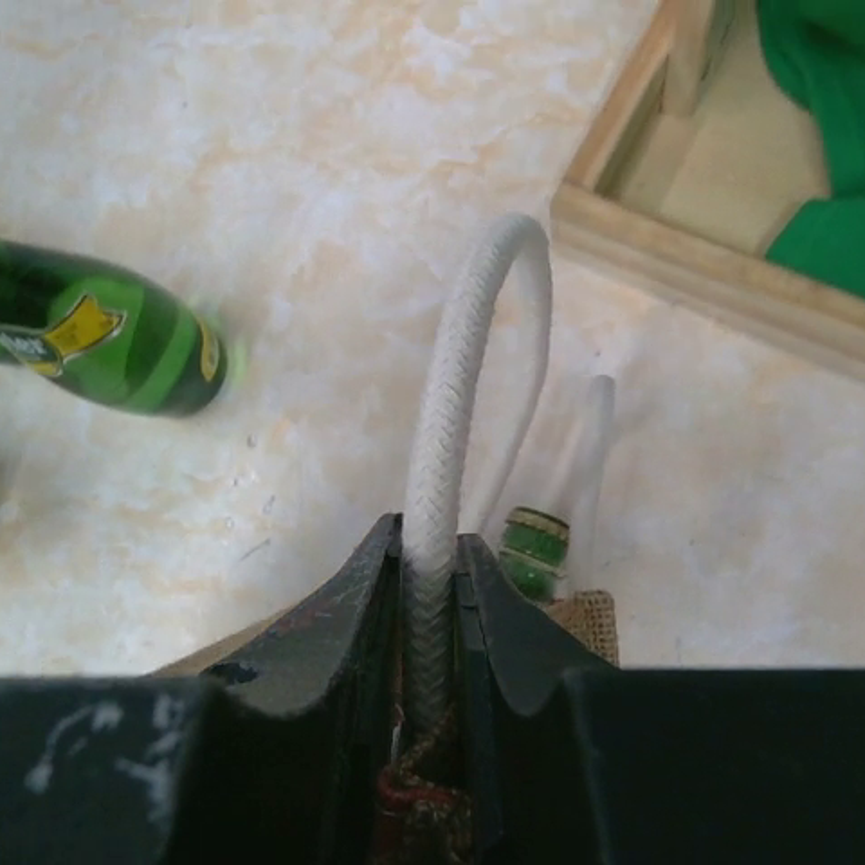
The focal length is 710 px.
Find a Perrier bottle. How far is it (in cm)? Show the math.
Pixel: (85, 323)
Edges: (23, 362), (60, 253)
Size in pixels = sqrt((60 - 23)**2 + (362 - 253)**2) = 115 px
Physical size ~ 4.9 cm
Depth = focal length * physical size / size in pixels = 710 * 4.9 / 115 = 30.3 cm
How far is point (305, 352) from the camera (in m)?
0.401
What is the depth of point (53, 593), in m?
0.404
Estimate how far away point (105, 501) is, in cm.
40.8
